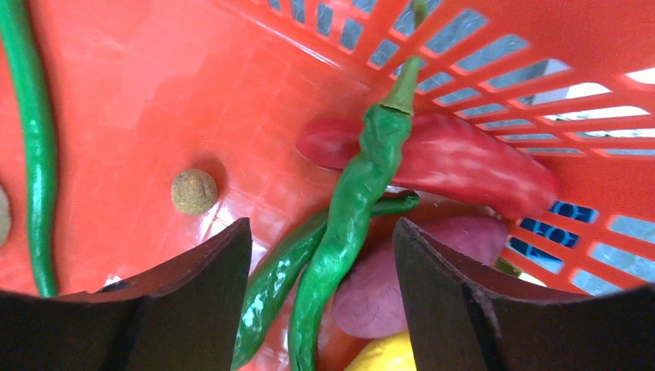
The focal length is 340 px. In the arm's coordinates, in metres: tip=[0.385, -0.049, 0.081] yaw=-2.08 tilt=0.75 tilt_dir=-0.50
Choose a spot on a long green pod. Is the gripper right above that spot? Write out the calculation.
Long green pod: at (271, 281)
Going straight down, the gripper lands at: (324, 199)
Error right in the picture: about -0.031 m
Error up in the picture: about -0.045 m
Picture right, in the arm's axes = (cos(yaw), sin(yaw)) = (cos(-2.08), sin(-2.08)) = (-0.487, -0.873)
Picture up, in the arm's axes = (-sin(yaw), cos(yaw)) = (0.873, -0.487)
Move = error right * picture right + error up * picture up = -0.031 * (-0.487, -0.873) + (-0.045) * (0.873, -0.487) = (-0.024, 0.049) m
Target = tip + move = (0.385, -0.049) + (-0.024, 0.049) = (0.361, 0.000) m
Distance to move = sqrt((-0.024)^2 + 0.049^2) = 0.055 m
Lined up (within 0.02 m)? 0.055 >= 0.02, so no
